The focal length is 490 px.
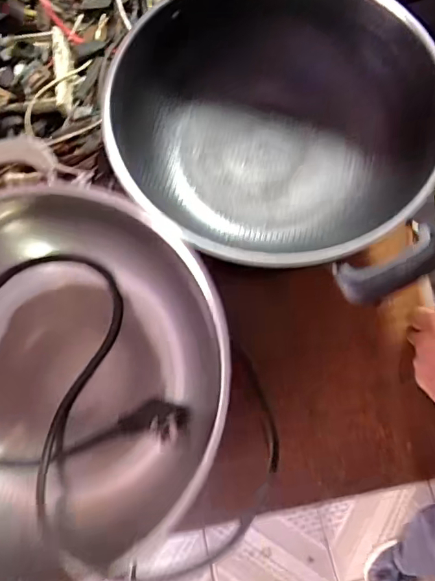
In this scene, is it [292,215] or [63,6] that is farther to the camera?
[63,6]

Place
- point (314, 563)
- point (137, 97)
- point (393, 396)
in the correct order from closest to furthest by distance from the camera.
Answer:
point (137, 97), point (393, 396), point (314, 563)

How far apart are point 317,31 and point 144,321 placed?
1.357 ft

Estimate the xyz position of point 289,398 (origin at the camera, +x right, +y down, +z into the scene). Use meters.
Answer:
(0.092, 0.136, 0.649)

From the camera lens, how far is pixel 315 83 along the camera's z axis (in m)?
0.606

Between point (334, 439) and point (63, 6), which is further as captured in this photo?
point (63, 6)

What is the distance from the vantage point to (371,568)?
1309mm

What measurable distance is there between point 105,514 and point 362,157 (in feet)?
1.573

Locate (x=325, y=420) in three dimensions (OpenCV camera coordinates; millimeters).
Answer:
(133, 157, 629)

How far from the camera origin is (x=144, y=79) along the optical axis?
0.567m

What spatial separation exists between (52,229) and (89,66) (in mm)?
354

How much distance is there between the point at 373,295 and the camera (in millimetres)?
429

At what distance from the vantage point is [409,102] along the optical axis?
576 millimetres

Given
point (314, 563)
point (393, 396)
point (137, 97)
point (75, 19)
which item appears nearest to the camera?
point (137, 97)

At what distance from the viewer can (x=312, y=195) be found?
59.9 centimetres

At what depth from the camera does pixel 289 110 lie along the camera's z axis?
61.6cm

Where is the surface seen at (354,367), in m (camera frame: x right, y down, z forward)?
(0.176, 0.096, 0.650)

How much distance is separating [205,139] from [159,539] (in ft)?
1.414

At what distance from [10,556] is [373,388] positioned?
16.90 inches

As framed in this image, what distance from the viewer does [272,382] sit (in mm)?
657

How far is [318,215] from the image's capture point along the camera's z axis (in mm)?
571

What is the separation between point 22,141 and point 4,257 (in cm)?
12.4

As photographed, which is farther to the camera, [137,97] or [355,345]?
[355,345]
